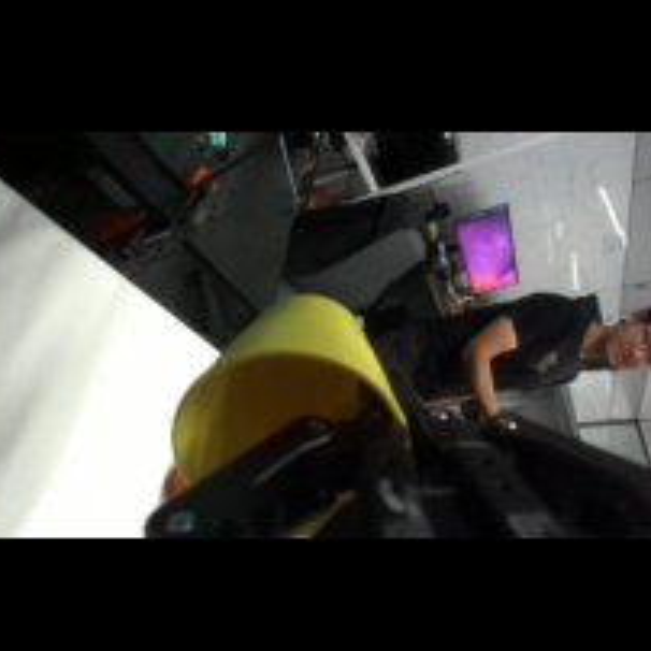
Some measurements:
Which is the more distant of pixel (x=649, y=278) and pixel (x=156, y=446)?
pixel (x=649, y=278)
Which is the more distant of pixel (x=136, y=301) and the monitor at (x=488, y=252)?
monitor at (x=488, y=252)
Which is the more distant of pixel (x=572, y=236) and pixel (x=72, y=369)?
pixel (x=572, y=236)
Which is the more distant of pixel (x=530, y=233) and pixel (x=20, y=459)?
pixel (x=530, y=233)
